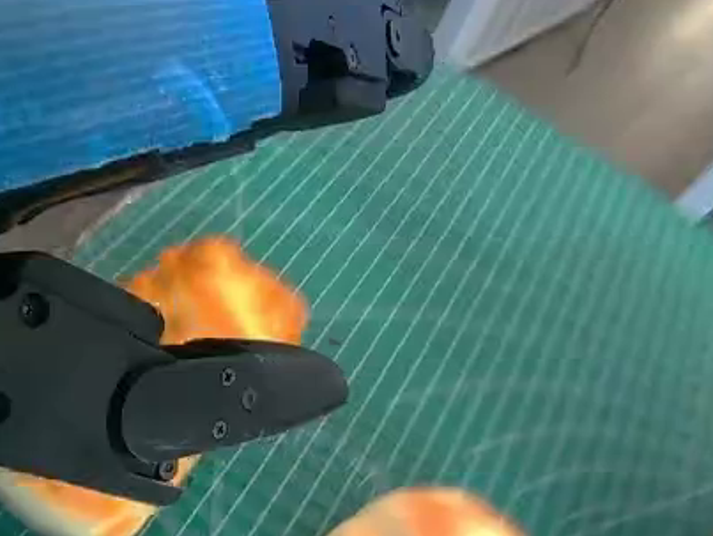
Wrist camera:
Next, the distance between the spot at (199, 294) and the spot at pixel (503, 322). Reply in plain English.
My estimate is 6.3 inches.
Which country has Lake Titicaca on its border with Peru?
Bolivia shares Lake Titicaca with Peru.
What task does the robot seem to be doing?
Handling items on a green surface
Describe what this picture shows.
A dark robotic gripper with screws in its fingers is over a green surface with pale lines, with blurry orange and cream objects nearby and a shiny blue area at the upper left.
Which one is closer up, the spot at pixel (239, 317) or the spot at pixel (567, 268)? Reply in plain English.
The nearer one is the spot at pixel (239, 317).
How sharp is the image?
The gripper is fairly clear, but the orange objects look blurry and lack detail.
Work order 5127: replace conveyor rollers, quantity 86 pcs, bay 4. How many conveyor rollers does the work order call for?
86 pcs
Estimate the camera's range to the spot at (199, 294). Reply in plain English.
I'd estimate 8.5 inches.
